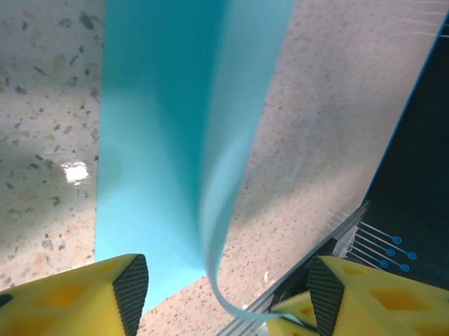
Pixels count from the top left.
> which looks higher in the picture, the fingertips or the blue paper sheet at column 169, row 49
The blue paper sheet at column 169, row 49 is higher in the picture.
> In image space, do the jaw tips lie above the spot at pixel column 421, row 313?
Yes.
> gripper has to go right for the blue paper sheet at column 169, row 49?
No.
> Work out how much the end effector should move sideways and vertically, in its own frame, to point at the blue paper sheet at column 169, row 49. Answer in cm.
Move 2 cm left and 7 cm up.
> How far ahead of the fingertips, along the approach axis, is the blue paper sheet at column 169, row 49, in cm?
Estimated 5 cm.
